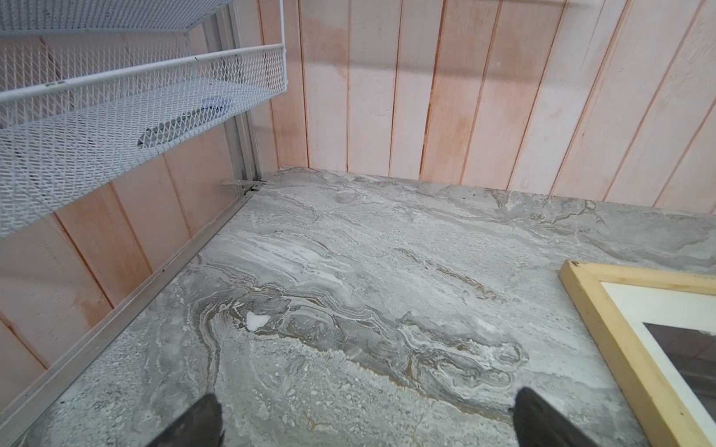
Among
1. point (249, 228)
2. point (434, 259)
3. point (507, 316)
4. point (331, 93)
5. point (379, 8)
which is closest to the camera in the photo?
point (507, 316)

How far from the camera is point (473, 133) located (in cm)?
43.8

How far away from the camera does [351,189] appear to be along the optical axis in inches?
17.75

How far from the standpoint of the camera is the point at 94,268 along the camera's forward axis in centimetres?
29.9

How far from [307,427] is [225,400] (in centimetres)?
6.2

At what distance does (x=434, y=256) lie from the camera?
1.084 ft

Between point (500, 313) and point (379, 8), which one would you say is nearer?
point (500, 313)

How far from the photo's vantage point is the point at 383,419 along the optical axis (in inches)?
7.62

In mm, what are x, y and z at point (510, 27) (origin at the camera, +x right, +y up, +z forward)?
(190, 227, 374)

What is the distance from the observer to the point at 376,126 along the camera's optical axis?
0.460 metres

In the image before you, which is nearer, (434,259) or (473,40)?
(434,259)

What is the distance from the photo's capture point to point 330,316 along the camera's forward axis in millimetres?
262

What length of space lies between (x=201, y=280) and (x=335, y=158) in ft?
0.914

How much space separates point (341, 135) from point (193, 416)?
434 mm

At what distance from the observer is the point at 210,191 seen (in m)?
0.449

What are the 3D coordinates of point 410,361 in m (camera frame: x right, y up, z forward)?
(0.041, -0.102, 0.227)

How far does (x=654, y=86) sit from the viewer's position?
14.66 inches

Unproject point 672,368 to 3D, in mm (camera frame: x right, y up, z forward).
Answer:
(239, -102, 213)

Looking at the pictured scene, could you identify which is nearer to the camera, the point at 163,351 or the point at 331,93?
the point at 163,351

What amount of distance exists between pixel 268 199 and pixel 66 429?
0.944 feet

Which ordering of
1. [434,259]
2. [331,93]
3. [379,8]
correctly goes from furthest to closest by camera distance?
[331,93], [379,8], [434,259]

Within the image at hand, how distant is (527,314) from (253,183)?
15.45 inches

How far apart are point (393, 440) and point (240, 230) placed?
0.272 meters
